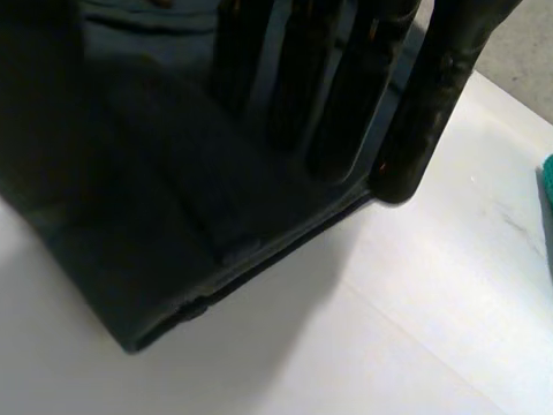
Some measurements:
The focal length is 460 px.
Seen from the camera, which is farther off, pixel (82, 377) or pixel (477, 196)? pixel (477, 196)
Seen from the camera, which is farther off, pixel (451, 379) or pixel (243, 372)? pixel (451, 379)
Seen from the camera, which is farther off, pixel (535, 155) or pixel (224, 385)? pixel (535, 155)
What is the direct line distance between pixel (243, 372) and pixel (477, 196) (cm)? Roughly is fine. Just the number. 23
